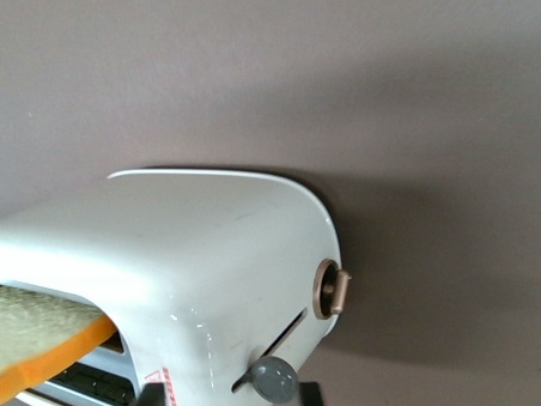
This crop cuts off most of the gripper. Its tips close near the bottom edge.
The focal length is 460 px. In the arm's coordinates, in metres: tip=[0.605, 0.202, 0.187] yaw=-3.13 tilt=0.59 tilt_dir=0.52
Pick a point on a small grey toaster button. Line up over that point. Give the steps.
Small grey toaster button: pixel (274, 379)
Where the gripper would land: (394, 214)
Offset right in the picture ≈ -0.013 m
Offset up in the picture ≈ -0.037 m
Picture right, in the arm's axes = (cos(yaw), sin(yaw)) = (cos(-3.13), sin(-3.13)) = (-1.000, -0.012)
Picture up, in the arm's axes = (-sin(yaw), cos(yaw)) = (0.012, -1.000)
Move = offset right × picture right + offset up × picture up = -0.013 × (-1.000, -0.012) + (-0.037) × (0.012, -1.000) = (0.013, 0.037) m
Goal = tip + move = (0.605, 0.202) + (0.013, 0.037) = (0.618, 0.239) m
Distance to move = √(0.013² + 0.037²) = 0.039 m
Lined up before the move (within 0.02 m)? 0.039 ≥ 0.02, so no
